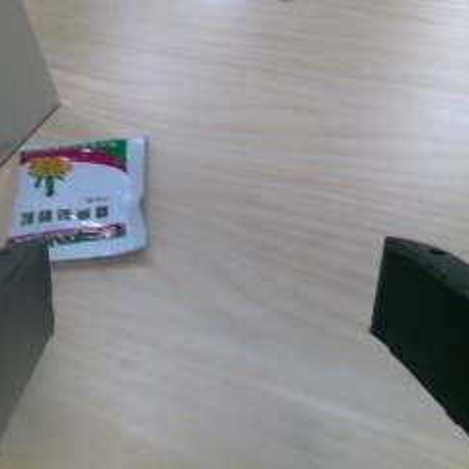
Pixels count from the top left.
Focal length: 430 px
**I'm wondering whether the single sachet at (81, 200) is less wide than 0.04m. True or false?**
false

